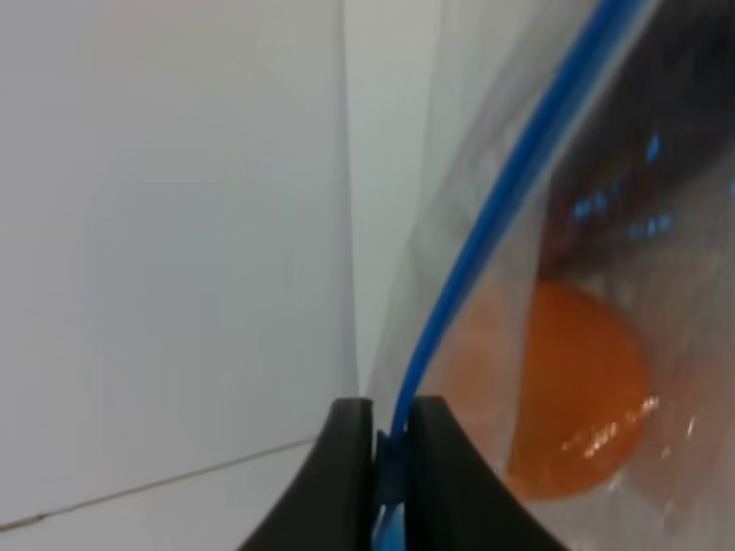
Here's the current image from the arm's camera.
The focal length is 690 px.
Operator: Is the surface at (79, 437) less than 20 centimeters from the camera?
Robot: No.
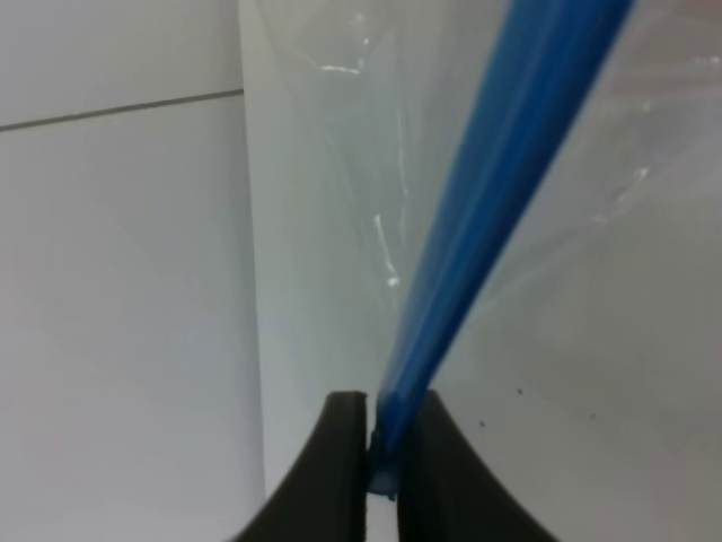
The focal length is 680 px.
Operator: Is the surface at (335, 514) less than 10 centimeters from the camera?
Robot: Yes.
